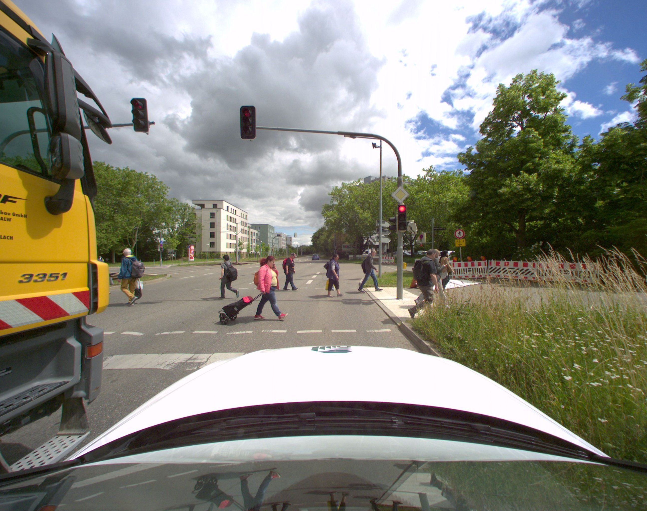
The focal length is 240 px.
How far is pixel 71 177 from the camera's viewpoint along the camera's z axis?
146 cm

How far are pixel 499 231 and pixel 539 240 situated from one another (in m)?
2.18

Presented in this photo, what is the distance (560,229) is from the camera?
1518 centimetres

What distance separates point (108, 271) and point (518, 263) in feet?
53.8

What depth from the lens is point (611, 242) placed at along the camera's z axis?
1231cm

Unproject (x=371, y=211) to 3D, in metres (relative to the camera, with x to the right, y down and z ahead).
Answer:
(7.26, -7.06, 40.93)

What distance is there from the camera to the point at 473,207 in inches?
642

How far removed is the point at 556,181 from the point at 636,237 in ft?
14.1

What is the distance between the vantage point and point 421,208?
34.6 m

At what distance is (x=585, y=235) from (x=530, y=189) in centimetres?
390

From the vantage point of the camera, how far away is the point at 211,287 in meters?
11.8

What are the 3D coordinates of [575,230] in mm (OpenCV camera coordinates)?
(15208, -1415, 14879)

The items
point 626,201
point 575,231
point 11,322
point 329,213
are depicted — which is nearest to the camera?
point 11,322

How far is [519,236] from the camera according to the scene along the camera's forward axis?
15.3m

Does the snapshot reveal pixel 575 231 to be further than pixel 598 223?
Yes

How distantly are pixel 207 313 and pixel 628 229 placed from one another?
53.9 ft

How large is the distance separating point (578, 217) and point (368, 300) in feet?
50.5

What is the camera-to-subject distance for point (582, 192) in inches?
474

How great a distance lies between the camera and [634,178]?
1119 centimetres

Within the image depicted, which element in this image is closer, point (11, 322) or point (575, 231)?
point (11, 322)

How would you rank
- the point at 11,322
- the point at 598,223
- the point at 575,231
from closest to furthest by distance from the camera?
the point at 11,322, the point at 598,223, the point at 575,231

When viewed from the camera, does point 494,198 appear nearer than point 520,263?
No

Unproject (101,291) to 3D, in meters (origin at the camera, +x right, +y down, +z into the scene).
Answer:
(-1.61, 0.26, 1.72)
